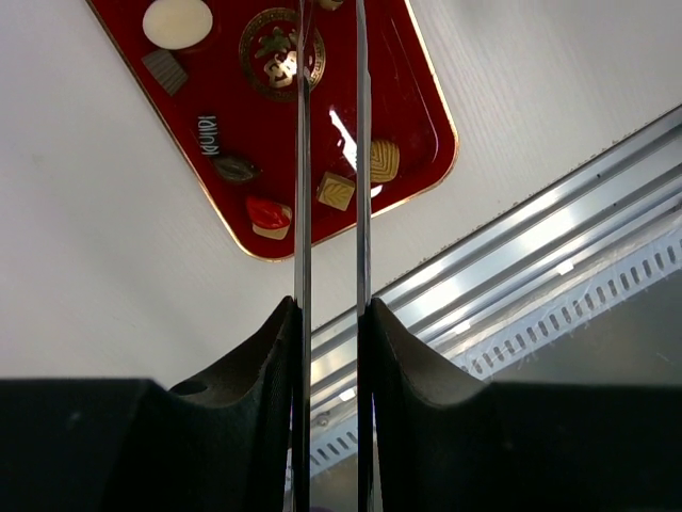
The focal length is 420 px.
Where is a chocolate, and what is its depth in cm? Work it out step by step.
Position in the image: (236, 170)
Opposite edges: (216, 170), (259, 170)
Size in the image = 259 - 216 = 43 px
Physical size ≈ 2.8 cm
Depth = focal length · physical size / size in the image = 420 · 2.8 / 43 = 27.3 cm
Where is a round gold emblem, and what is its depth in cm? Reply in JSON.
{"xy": [269, 42], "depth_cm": 26.3}
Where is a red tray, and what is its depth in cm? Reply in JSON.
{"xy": [226, 88], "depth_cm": 27.1}
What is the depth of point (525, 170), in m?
0.311
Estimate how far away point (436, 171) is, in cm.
29.2
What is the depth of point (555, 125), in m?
0.301
